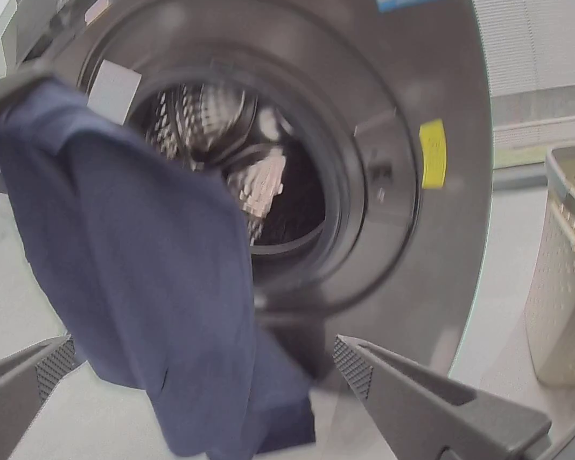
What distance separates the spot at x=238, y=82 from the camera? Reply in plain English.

It's about 23.0 centimeters away.

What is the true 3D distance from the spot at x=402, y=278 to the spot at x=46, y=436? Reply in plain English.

Close to 88.3 centimeters.

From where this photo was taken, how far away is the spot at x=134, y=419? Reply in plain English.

Maybe 52.0 centimeters.

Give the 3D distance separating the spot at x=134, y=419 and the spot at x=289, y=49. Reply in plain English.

Looks like 75.6 centimeters.

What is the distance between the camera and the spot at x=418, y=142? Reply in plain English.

Roughly 22.6 centimeters.

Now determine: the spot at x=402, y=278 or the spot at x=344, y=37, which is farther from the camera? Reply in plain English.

Probably the spot at x=402, y=278.

